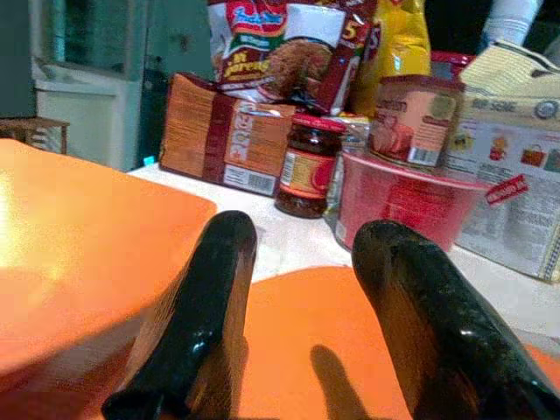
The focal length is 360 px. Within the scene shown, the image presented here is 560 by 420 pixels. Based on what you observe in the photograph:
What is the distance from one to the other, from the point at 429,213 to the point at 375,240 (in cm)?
21.0

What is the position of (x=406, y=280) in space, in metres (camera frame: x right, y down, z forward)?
(0.026, 0.016, 0.072)

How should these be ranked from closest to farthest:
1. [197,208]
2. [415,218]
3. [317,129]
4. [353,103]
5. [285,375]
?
[285,375] → [197,208] → [415,218] → [317,129] → [353,103]

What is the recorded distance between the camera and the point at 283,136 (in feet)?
1.368

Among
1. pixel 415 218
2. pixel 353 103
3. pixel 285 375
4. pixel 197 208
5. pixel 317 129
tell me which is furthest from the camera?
pixel 353 103

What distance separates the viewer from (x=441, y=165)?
400 millimetres

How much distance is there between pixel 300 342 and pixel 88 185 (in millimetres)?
142

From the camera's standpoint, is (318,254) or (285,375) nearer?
(285,375)

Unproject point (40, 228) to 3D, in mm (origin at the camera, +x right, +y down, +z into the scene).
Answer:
(-126, 13, 184)

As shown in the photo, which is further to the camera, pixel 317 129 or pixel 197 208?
pixel 317 129

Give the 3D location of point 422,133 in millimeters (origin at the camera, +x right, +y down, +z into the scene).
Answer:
(127, -64, 314)

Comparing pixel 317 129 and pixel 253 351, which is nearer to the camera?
pixel 253 351

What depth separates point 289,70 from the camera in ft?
1.314

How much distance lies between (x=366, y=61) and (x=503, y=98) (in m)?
0.155

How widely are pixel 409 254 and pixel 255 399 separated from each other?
8.8 centimetres

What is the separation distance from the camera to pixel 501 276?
1.088 ft

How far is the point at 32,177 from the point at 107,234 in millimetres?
62

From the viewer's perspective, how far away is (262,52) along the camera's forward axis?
1.331ft

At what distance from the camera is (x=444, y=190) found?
267 millimetres

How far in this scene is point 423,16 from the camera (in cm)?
38.2

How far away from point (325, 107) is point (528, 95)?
199 mm

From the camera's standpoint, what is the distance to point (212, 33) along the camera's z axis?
43.2cm

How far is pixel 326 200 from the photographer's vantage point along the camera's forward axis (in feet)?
1.311
